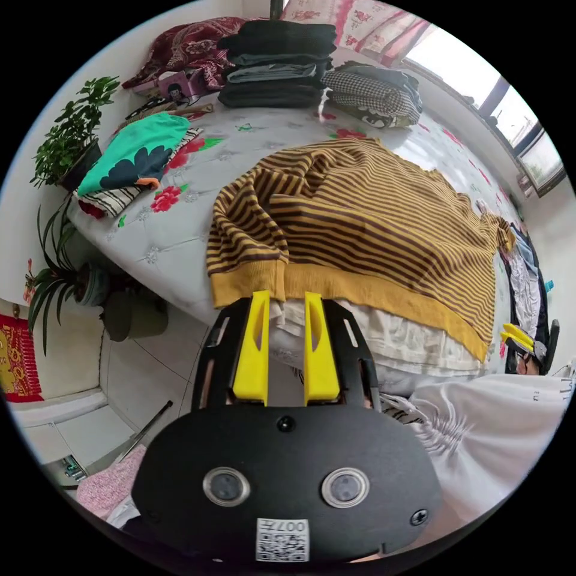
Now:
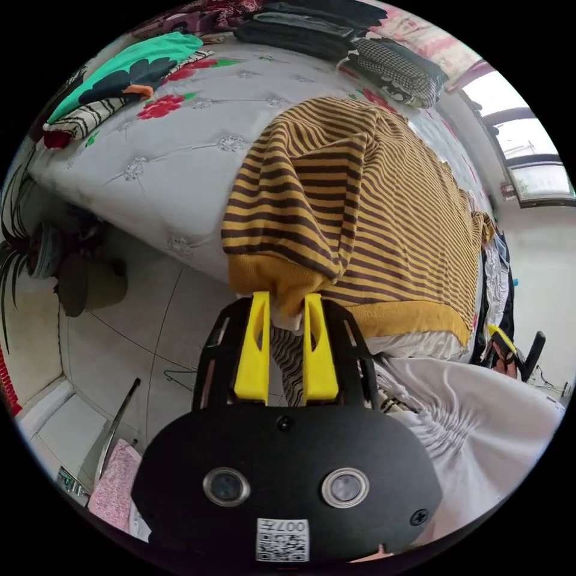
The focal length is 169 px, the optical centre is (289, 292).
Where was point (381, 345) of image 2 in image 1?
hidden
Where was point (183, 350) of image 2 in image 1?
hidden
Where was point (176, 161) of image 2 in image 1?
[175, 251]
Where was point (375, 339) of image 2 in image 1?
hidden
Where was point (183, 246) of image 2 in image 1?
[184, 307]
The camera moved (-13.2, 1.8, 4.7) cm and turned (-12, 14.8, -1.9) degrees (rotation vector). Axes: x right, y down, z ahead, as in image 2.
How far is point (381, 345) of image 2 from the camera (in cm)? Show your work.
Match in image 1: hidden, so can't triangulate
Estimated depth ≈ 24.2 cm
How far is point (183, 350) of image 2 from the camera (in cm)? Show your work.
Match in image 1: hidden, so can't triangulate
Estimated depth ≈ 81.7 cm
